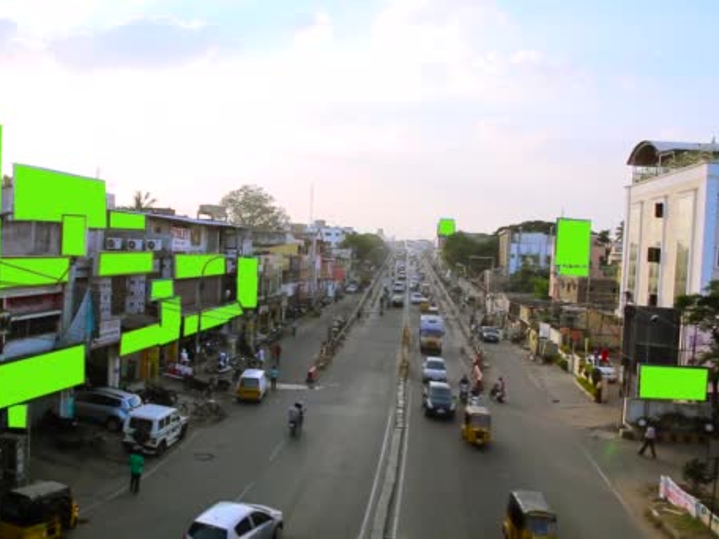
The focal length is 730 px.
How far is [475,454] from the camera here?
82.1 ft

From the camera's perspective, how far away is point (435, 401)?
3036cm

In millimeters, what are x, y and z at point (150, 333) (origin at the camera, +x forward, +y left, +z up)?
(31978, 9307, -2845)

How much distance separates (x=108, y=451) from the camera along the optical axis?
22647 mm

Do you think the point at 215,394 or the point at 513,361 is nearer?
the point at 215,394

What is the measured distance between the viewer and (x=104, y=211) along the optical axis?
1132 inches

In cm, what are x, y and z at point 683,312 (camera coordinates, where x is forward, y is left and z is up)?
(2824, -1222, -164)

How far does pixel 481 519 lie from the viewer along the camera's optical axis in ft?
60.4

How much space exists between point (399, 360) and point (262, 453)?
2383 centimetres

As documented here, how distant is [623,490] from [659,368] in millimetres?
8417

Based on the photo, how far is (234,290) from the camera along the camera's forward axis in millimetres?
49356

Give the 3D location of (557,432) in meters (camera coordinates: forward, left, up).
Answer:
(29.61, -7.90, -6.53)

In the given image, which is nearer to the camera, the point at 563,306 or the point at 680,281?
the point at 680,281

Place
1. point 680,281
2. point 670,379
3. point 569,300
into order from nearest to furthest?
point 670,379
point 680,281
point 569,300

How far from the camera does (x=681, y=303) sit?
2418 cm

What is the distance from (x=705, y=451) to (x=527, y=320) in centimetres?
3517

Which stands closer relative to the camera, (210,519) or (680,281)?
(210,519)

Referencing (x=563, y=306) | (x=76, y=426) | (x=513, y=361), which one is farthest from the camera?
(x=563, y=306)

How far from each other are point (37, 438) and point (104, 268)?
773 cm

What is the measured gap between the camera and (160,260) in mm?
36687

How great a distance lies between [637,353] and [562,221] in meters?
23.7

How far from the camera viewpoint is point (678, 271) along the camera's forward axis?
35086 mm

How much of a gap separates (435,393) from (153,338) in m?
12.8
